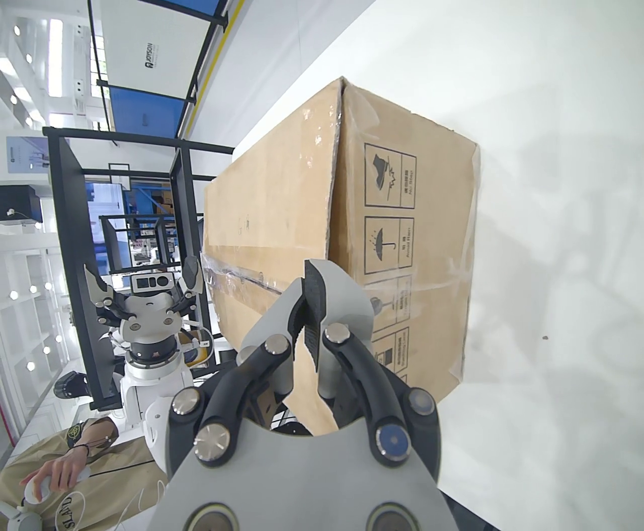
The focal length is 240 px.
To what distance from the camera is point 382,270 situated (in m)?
0.150

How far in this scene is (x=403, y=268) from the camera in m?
0.162

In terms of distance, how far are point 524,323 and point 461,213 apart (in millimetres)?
111

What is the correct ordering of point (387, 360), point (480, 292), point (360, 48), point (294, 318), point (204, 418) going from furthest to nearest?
point (360, 48) → point (480, 292) → point (387, 360) → point (294, 318) → point (204, 418)

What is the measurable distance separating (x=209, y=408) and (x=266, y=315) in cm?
4.3

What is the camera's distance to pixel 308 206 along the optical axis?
5.64 inches

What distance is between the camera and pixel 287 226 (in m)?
0.164

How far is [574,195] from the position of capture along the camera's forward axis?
0.537 ft

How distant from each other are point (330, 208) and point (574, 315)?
0.208 metres

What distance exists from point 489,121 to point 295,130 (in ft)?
0.568

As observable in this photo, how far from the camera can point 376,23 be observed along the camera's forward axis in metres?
0.266

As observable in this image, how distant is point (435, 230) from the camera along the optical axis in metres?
0.179

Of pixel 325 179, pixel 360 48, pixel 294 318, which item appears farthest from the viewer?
pixel 360 48

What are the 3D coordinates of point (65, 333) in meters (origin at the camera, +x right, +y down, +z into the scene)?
(-4.182, 1.132, 3.843)

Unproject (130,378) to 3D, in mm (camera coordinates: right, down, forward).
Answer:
(-265, 162, 340)

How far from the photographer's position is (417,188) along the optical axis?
0.523ft

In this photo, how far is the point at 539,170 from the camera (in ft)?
0.583

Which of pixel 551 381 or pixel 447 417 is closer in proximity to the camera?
pixel 551 381

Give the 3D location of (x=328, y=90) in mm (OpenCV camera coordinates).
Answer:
(6, -92, 124)

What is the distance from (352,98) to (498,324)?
228mm

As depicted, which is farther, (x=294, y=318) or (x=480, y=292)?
(x=480, y=292)

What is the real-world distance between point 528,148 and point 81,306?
0.940m

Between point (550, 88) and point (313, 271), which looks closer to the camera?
point (313, 271)
